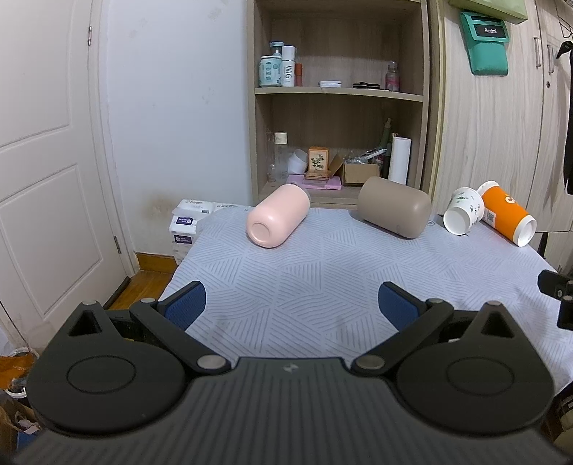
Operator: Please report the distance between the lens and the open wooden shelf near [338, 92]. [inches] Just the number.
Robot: 25.1
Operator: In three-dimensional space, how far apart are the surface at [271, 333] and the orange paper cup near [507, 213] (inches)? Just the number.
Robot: 18.1
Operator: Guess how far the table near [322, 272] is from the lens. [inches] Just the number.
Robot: 12.9
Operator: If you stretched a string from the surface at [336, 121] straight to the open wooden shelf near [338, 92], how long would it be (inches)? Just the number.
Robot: 11.5
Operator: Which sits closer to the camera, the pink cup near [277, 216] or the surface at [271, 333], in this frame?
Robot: surface at [271, 333]
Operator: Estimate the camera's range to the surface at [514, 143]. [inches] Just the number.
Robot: 21.4
